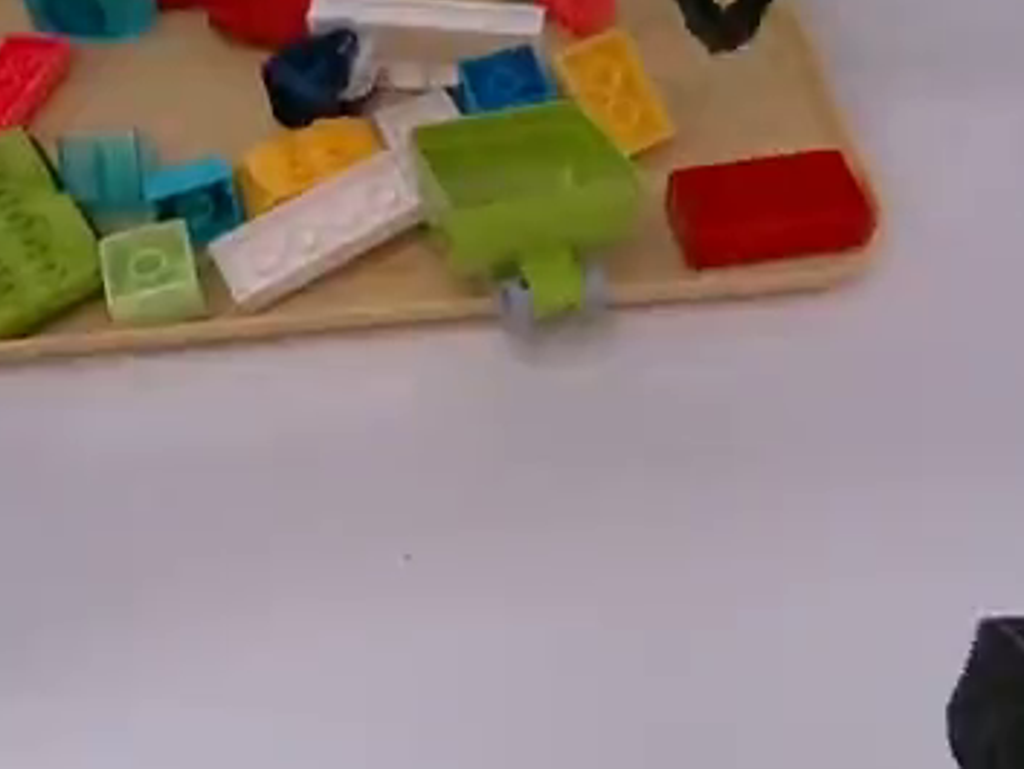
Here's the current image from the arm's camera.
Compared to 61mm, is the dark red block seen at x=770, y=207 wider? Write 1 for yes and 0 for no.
0
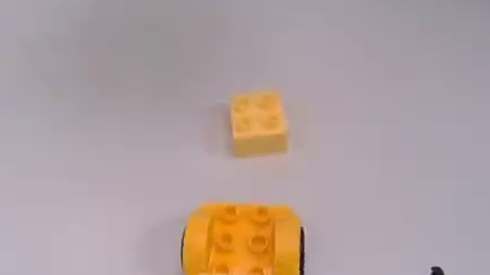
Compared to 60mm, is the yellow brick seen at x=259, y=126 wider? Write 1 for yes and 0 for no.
0
